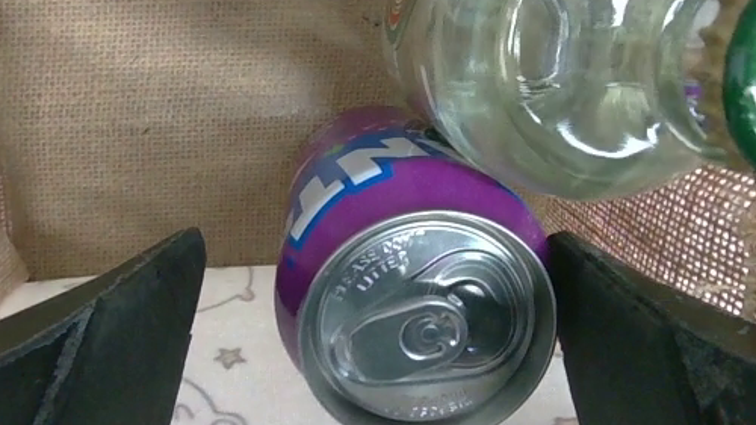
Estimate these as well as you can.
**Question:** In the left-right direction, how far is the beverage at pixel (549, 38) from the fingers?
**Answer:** right 28 mm

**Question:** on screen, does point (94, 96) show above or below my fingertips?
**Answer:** above

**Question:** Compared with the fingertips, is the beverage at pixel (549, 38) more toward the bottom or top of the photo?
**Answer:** top

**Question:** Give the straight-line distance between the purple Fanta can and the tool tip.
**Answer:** 36 mm

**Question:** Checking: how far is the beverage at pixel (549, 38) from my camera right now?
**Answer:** 95 mm

